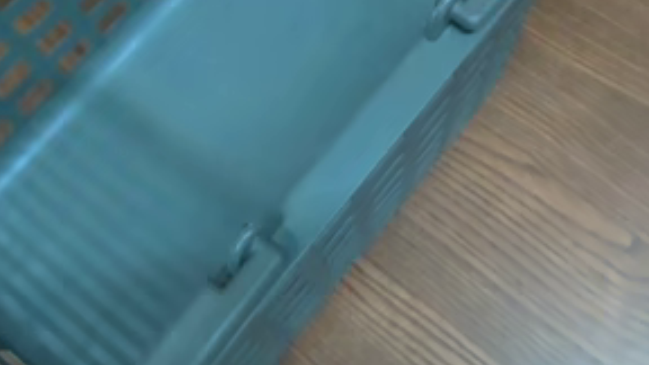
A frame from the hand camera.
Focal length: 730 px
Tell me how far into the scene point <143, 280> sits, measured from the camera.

Around 49.7 centimetres

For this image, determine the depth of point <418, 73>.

Around 23.8 centimetres

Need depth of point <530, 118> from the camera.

Around 50.2 centimetres

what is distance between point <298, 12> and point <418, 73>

Around 31.9 centimetres

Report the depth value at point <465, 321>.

Around 46.7 centimetres

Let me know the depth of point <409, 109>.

Around 23.5 centimetres

